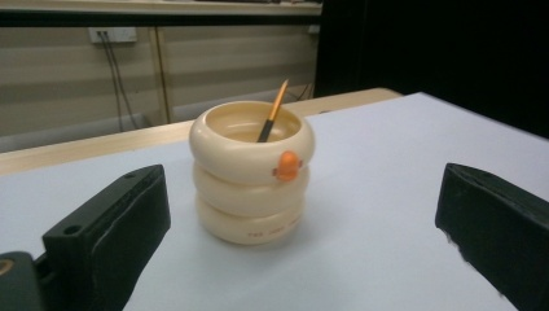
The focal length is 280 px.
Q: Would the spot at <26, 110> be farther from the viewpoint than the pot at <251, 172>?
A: Yes
